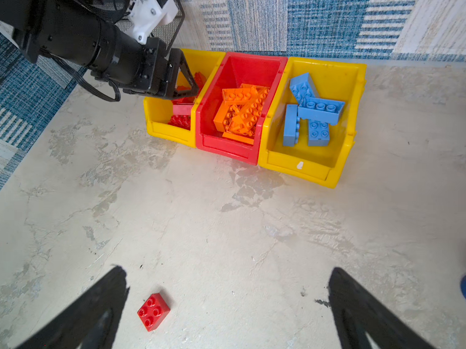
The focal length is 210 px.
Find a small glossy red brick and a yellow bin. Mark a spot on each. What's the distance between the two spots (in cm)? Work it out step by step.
Small glossy red brick: at (154, 311), depth ≈ 29.3 cm
Yellow bin: at (315, 164), depth ≈ 30.4 cm
Gap in the image plane ≈ 30.3 cm
Depth gap = 30.4 - 29.3 = 1.1 cm
Straight-line distance = sqrt(gap in the image plane^2 + depth gap^2) = sqrt(30.3^2 + 1.1^2) = 30.3 cm
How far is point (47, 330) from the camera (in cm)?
6.1
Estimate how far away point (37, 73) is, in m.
0.590
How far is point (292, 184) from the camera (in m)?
0.346
